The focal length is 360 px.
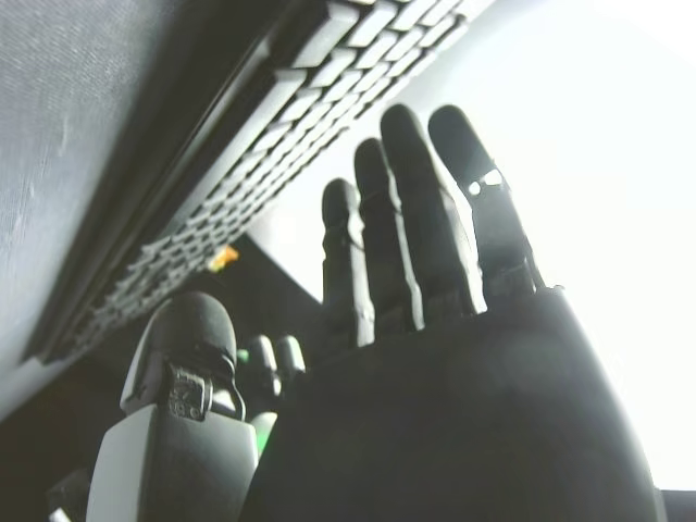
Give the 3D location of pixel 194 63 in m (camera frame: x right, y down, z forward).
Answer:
(-0.055, -0.066, 0.110)

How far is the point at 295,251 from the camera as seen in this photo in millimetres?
550

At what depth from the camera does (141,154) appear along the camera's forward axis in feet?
0.446

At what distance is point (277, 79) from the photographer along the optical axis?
0.115 meters

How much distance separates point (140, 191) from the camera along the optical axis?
0.145 metres

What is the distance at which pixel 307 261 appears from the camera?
0.552 meters

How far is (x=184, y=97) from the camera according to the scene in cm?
11.7

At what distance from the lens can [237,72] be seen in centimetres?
10.8

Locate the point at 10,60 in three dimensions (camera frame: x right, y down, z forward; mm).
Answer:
(-71, -43, 67)

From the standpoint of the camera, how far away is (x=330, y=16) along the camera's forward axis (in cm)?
10.1

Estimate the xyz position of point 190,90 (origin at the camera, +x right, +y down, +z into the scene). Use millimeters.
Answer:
(-58, -60, 115)

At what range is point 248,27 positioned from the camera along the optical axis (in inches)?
3.89
